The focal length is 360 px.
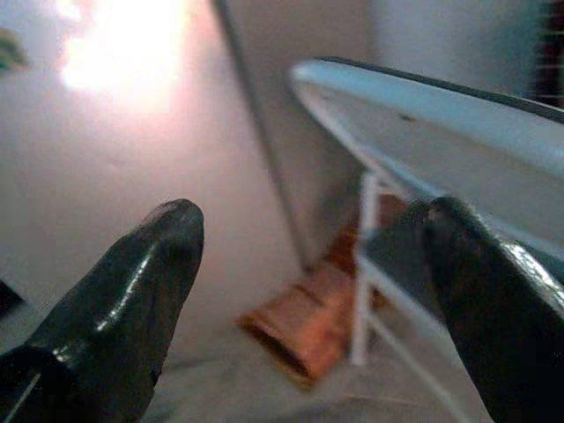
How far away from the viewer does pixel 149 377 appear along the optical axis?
0.228ft

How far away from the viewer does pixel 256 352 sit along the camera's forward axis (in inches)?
38.09

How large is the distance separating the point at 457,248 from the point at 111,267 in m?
0.07

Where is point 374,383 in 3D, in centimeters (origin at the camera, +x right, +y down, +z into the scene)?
(22.4, 42.2, 83.3)

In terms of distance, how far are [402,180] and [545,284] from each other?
47.7 cm

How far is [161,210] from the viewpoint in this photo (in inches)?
3.59

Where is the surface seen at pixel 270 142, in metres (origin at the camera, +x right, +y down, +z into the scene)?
(-0.016, -0.117, 0.655)

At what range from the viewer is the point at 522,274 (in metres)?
0.07

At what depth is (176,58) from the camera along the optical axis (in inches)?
20.06

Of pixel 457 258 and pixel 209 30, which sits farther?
pixel 209 30

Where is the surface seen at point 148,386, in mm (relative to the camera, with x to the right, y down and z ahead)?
(-26, 36, 69)

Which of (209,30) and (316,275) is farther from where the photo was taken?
(316,275)

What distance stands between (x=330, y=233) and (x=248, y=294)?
24.8 cm

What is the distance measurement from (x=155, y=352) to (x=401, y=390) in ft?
2.93

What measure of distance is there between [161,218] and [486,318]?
74 millimetres

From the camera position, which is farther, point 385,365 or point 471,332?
point 385,365

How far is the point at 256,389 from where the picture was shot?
885 millimetres

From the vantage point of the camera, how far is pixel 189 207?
9.8 cm

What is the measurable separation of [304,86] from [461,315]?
33.8cm

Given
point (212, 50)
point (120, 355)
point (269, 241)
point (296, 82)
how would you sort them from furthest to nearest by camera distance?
point (269, 241) > point (212, 50) > point (296, 82) > point (120, 355)

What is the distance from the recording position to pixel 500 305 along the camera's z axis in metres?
0.07

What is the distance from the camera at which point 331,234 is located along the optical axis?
0.88m

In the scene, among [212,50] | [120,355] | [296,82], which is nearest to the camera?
[120,355]
